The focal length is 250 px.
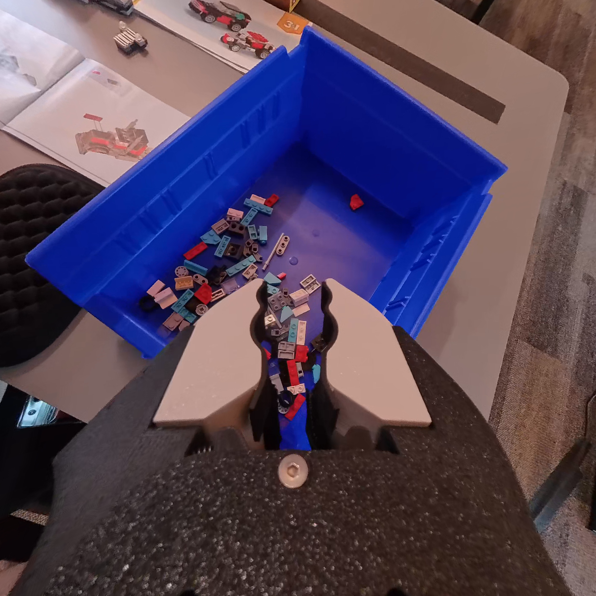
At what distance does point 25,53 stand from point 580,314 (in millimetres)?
1903

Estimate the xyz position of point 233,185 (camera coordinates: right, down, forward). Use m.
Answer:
(-0.066, -0.115, 0.254)

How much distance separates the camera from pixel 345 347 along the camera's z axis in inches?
3.34

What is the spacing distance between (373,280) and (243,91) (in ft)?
0.683

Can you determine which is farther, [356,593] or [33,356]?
[33,356]

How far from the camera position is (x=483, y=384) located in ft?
0.904

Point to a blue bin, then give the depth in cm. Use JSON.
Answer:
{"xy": [371, 106], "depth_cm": 23.3}

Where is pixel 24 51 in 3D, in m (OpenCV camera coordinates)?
(-0.306, -0.275, 0.279)

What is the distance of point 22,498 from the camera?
31.5cm

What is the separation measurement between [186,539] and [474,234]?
391mm

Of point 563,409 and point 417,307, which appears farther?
point 563,409

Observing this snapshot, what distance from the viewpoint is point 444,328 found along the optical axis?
0.283 metres

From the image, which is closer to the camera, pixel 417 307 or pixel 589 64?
pixel 417 307

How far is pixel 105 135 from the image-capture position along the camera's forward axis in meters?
0.273

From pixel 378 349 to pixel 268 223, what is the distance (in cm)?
22.5

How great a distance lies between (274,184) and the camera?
289 mm

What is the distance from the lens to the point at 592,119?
5.035ft

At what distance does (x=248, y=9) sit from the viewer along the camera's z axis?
1.137ft
